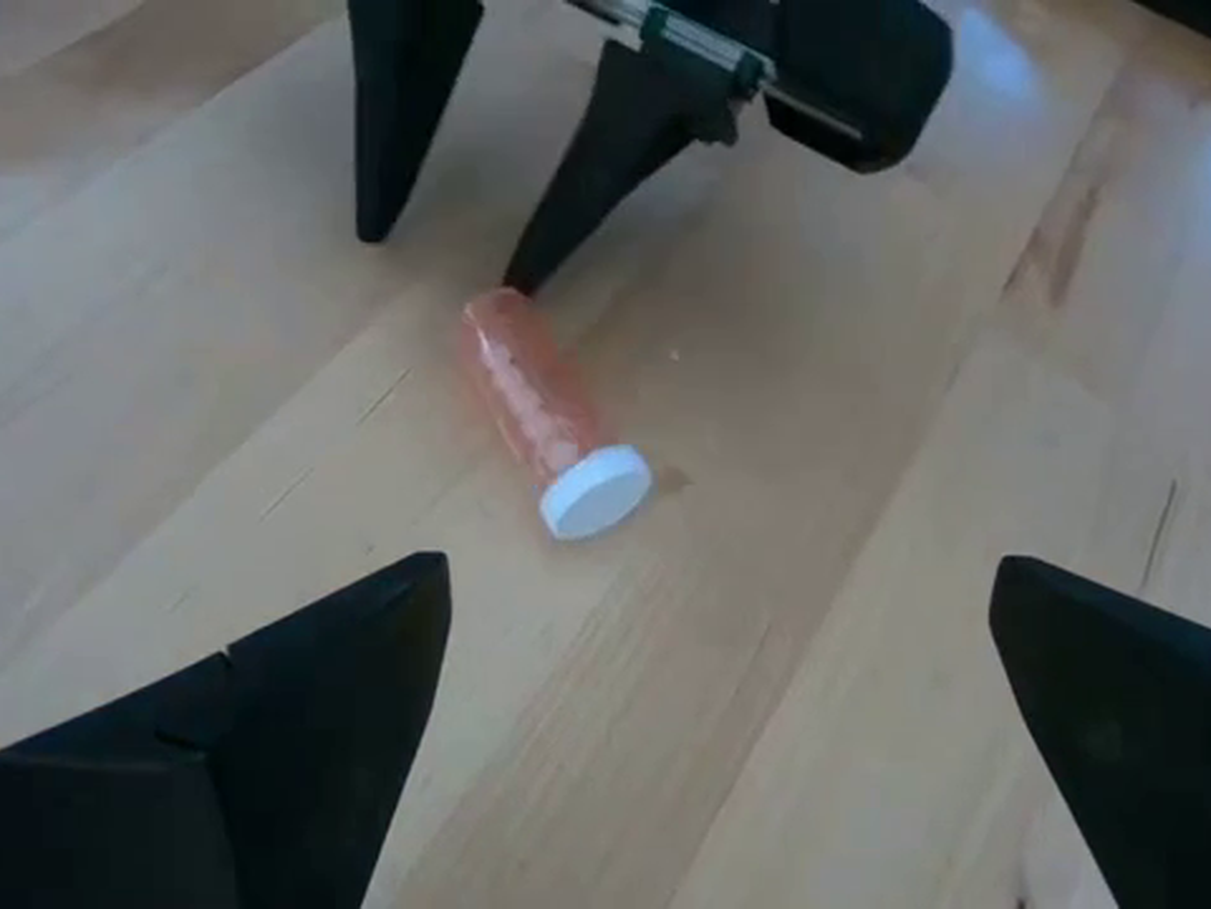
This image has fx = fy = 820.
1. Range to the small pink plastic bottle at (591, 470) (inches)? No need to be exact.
7 inches
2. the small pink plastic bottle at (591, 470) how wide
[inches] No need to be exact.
1 inch
